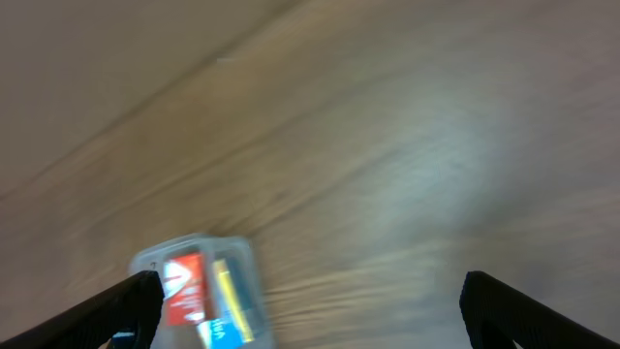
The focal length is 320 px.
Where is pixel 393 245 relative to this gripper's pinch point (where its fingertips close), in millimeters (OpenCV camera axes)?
(104, 52, 283)

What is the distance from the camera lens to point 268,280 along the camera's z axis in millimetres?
445

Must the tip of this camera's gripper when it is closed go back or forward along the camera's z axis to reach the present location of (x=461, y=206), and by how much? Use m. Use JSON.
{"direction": "forward", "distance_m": 0.256}

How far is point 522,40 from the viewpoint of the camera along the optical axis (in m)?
0.337

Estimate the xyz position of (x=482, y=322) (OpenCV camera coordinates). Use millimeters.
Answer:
(46, 39, 82)

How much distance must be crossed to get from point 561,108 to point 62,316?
1.357 feet

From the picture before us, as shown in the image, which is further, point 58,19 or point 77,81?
point 77,81

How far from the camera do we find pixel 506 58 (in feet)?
1.122

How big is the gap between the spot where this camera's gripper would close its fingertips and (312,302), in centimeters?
34.9

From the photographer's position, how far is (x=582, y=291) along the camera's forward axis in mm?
303

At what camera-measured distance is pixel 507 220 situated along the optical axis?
33.2 cm

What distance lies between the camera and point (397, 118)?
0.386 meters

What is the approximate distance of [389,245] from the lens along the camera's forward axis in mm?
380

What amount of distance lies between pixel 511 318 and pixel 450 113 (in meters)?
0.331

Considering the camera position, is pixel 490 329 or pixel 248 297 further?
pixel 248 297

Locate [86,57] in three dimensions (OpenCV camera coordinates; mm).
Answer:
(-322, -169, 454)

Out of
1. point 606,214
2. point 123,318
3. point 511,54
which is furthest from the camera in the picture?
point 511,54

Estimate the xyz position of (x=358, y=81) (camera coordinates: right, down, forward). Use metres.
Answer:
(0.067, -0.119, 0.408)

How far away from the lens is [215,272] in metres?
0.420

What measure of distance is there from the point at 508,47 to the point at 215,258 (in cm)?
43.4

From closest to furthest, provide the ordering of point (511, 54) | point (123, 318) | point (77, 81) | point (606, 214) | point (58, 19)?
point (123, 318) → point (606, 214) → point (511, 54) → point (58, 19) → point (77, 81)

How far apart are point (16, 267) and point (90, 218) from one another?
0.283m

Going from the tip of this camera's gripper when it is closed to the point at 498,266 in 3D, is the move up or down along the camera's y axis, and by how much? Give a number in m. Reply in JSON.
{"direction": "down", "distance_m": 0.064}

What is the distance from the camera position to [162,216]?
1.757 ft

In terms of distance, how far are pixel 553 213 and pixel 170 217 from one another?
1.730ft

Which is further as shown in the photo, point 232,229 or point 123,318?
point 232,229

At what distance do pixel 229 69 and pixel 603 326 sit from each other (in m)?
0.546
